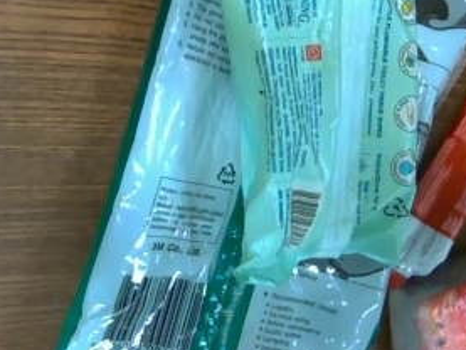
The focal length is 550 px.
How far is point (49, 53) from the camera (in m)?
0.196
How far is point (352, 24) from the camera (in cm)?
18.3
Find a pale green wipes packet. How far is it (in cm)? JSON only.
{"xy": [318, 0], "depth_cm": 17.8}
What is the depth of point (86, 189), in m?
0.207
